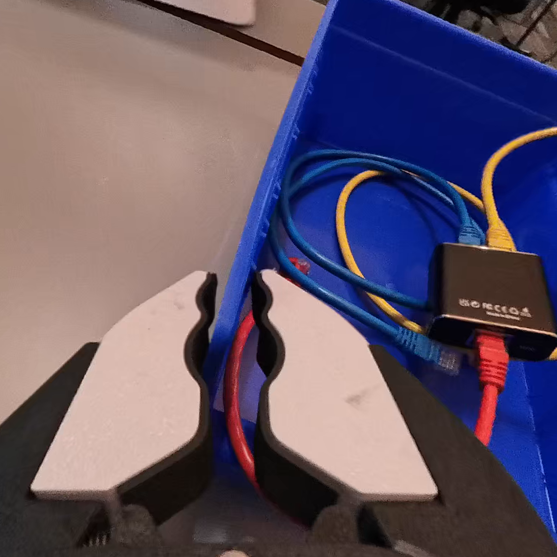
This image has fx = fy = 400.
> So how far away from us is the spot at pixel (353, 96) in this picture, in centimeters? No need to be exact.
In camera coordinates, the spot at pixel (353, 96) has a depth of 31 cm.
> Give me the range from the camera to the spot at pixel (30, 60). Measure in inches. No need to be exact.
From where the picture was taken, the spot at pixel (30, 60) is about 11 in away.
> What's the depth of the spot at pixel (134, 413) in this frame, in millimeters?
Looking through the camera, the spot at pixel (134, 413) is about 72 mm away.
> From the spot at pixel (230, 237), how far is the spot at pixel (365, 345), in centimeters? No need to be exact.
Between the spot at pixel (230, 237) and the spot at pixel (365, 345), the distance is 17 cm.
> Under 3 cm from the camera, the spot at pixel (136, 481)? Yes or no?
No.
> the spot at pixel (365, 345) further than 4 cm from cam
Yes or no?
Yes.
